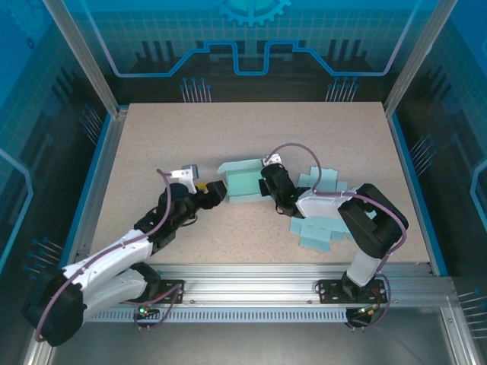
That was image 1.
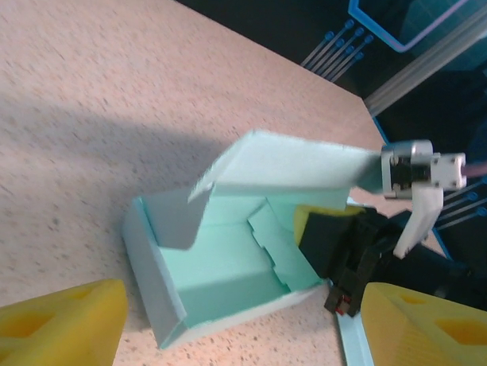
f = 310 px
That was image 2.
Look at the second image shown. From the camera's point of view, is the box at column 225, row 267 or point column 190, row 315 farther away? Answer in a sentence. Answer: Comparing the box at column 225, row 267 and point column 190, row 315, the more distant object is the box at column 225, row 267.
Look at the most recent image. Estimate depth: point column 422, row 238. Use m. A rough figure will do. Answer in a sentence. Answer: From the lens, point column 422, row 238 is about 0.22 metres away.
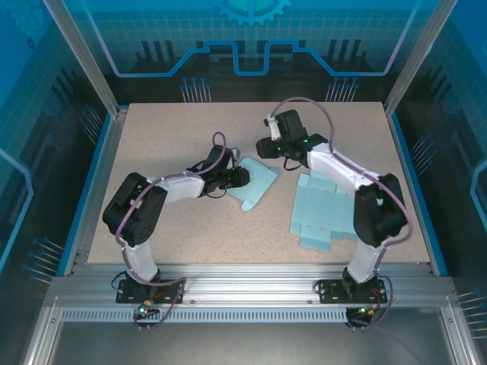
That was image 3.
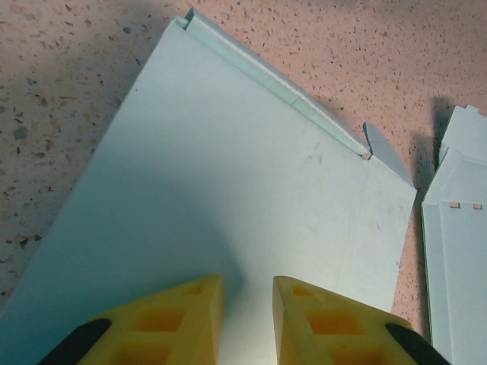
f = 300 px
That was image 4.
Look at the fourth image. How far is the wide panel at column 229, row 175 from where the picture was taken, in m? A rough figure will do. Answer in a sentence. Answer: The wide panel at column 229, row 175 appears at a camera distance of 0.10 metres.
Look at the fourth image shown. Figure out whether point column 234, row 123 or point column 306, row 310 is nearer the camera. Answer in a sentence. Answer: In the comparison between point column 306, row 310 and point column 234, row 123, the closer to the camera is point column 306, row 310.
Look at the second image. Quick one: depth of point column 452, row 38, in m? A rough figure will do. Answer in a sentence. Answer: As far as I can tell, point column 452, row 38 is 0.71 metres from the camera.
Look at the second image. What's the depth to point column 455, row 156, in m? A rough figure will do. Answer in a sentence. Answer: The camera is separated from point column 455, row 156 by 0.18 metres.
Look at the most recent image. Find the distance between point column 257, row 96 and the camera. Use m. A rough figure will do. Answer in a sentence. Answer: Measured from the camera, point column 257, row 96 is 0.11 metres away.
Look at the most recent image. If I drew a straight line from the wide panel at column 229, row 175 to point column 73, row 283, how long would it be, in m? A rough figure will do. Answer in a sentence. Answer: As the crow flies, the wide panel at column 229, row 175 to point column 73, row 283 is 0.05 metres.
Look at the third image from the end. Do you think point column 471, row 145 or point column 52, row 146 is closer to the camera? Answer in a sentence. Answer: Measured from the camera, the closer of point column 471, row 145 and point column 52, row 146 is point column 52, row 146.
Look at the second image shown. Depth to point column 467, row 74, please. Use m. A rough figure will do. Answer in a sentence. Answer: The camera sees point column 467, row 74 at a depth of 0.70 metres.
